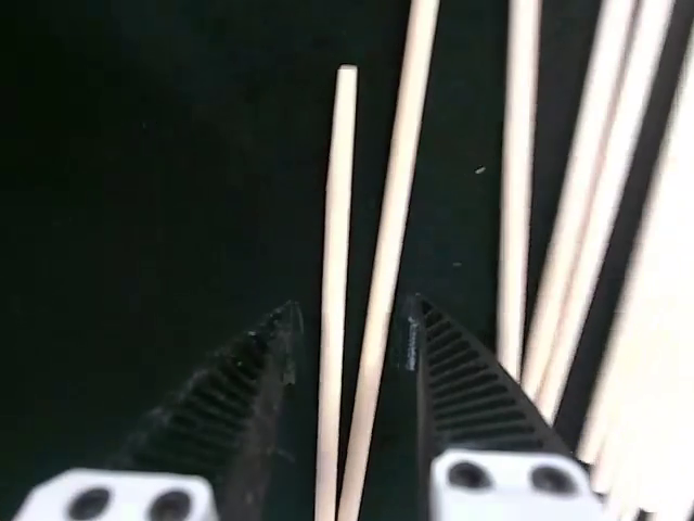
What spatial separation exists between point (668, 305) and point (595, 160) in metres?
0.05

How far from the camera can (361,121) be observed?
0.388 feet

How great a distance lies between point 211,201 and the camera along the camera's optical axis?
12.1 cm

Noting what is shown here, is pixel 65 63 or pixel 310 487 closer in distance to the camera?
pixel 65 63

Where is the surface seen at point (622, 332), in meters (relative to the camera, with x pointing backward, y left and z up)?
(-0.136, -0.078, -0.022)

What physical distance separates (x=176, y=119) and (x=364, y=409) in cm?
9.0

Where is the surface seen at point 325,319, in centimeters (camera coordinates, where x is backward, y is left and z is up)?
(-12.9, 0.4, -1.7)

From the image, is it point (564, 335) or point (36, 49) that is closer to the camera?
point (36, 49)

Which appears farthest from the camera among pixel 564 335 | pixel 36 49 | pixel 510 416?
pixel 564 335

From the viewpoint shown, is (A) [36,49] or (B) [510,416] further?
(A) [36,49]

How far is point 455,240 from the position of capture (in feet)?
0.41

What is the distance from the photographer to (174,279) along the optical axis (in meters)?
0.13

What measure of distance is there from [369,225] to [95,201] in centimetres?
6.7

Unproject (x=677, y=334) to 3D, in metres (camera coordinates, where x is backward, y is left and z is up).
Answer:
(-0.137, -0.094, -0.023)

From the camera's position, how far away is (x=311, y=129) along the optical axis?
118 mm

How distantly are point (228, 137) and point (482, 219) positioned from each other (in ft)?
0.22

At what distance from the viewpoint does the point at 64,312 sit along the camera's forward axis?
0.13 meters

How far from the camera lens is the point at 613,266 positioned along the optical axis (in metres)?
0.13

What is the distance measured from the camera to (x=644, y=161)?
125 millimetres

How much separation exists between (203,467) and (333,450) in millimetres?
65

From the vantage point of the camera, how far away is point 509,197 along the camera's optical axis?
124mm

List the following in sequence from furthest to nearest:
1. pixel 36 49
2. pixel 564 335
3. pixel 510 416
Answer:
pixel 564 335 → pixel 36 49 → pixel 510 416

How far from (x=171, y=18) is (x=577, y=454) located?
15.9cm
